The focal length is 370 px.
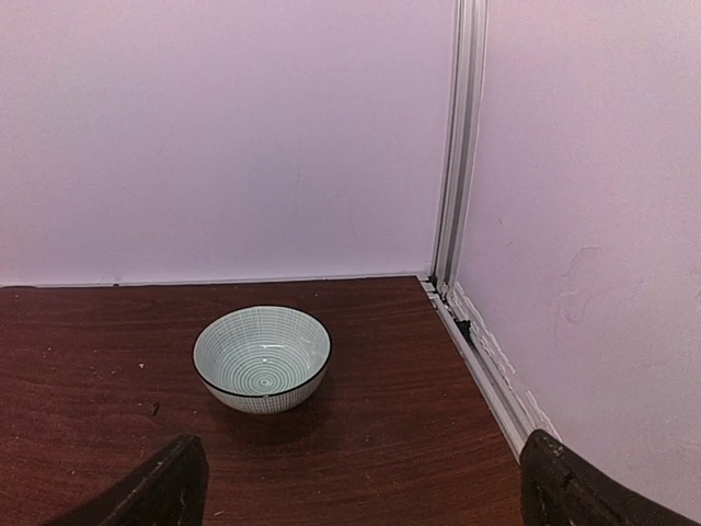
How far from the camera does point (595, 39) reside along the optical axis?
0.728 feet

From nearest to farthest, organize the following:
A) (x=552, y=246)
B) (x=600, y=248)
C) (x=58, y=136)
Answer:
1. (x=600, y=248)
2. (x=552, y=246)
3. (x=58, y=136)

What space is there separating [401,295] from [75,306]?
439 mm

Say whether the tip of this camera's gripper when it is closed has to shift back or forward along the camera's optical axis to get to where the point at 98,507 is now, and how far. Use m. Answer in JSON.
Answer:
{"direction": "back", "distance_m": 0.041}

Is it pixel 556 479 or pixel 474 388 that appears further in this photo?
pixel 474 388

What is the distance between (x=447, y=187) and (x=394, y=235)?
99 mm

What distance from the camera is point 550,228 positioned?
1.034 ft

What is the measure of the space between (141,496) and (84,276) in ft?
1.815

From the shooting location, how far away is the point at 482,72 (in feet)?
1.341

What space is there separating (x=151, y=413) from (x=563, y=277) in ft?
1.257

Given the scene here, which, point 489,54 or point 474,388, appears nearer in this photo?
point 474,388

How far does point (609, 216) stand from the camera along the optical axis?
23.9 centimetres

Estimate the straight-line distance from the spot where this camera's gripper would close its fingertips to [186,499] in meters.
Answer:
0.050

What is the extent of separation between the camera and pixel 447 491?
0.227 metres

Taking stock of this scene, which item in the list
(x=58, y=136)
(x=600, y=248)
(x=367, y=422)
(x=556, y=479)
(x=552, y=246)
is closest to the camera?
(x=556, y=479)

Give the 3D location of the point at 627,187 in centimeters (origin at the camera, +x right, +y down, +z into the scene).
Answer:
(19.8, -5.3, 21.8)

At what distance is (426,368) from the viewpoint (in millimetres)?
347

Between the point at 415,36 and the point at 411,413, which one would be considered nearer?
the point at 411,413

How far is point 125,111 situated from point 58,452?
1.297ft

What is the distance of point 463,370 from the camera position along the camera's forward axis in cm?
34.4

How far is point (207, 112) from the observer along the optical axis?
410mm

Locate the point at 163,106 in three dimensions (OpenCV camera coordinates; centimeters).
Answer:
(-24.1, -19.2, 39.6)

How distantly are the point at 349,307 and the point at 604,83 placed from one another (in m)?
0.354

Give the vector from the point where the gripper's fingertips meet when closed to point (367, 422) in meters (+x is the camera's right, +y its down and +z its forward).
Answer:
(0.008, 0.079, 0.195)

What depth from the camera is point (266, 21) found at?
14.74 inches

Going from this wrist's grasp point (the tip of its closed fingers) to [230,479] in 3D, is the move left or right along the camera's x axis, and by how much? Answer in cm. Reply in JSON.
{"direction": "left", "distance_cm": 9.3}

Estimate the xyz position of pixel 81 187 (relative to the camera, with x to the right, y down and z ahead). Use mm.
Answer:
(-382, -101, 413)
